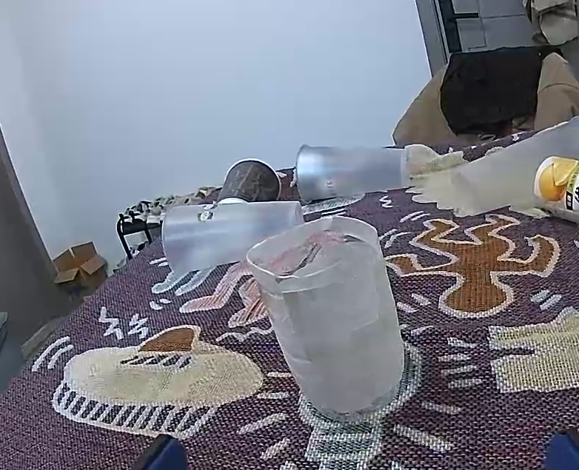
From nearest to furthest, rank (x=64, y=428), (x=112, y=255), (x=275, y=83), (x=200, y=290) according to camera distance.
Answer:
(x=64, y=428) < (x=200, y=290) < (x=275, y=83) < (x=112, y=255)

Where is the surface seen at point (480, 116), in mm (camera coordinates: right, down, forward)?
(468, -314, 1054)

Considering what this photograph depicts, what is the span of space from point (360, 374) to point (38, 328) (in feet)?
9.717

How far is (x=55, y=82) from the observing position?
2.299 meters

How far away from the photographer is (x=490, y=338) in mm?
274

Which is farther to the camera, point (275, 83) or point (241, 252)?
point (275, 83)

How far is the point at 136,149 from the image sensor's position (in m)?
2.316

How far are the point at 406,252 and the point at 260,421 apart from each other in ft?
0.768

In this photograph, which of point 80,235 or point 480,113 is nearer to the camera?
point 480,113

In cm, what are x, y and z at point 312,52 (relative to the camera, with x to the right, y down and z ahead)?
(7.3, -79.2, 185.8)

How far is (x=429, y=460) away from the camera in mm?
203

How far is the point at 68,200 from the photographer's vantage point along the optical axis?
2613 millimetres

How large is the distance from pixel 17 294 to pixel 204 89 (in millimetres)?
1703

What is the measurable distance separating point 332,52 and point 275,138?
1.535 ft

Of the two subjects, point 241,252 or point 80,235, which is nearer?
point 241,252

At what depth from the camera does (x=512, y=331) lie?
0.273 m

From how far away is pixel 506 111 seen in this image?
99.9 centimetres

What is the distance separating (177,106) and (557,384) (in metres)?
2.182

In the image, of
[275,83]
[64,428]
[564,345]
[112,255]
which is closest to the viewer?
[564,345]

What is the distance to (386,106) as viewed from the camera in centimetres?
185.6

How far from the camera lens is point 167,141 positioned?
7.348ft

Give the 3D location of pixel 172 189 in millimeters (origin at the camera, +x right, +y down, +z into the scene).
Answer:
(-621, -251, 2348)

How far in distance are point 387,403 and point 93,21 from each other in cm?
249.5
